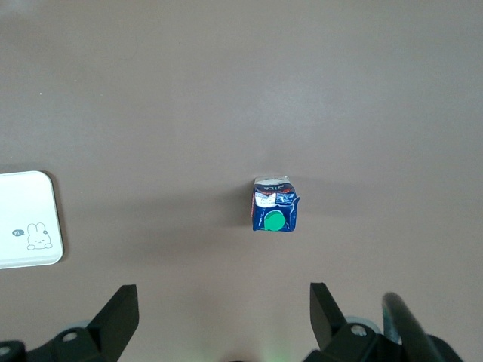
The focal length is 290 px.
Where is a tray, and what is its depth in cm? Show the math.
Location: (26, 219)
Edges: (24, 172), (33, 266)
Span in the image = √((33 - 24)² + (266 - 172)²) = 94 px
True span ≈ 22.2 cm
Distance from the camera = focal length × true span / span in the image = 290 × 22.2 / 94 = 68.5 cm
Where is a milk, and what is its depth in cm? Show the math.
Location: (273, 206)
Edges: (252, 202), (297, 205)
Span in the image = √((297 - 252)² + (205 - 202)²) = 45 px
True span ≈ 7.2 cm
Distance from the camera = focal length × true span / span in the image = 290 × 7.2 / 45 = 46.4 cm
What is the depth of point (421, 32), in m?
0.611
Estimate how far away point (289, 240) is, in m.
0.673
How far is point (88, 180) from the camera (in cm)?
66.1
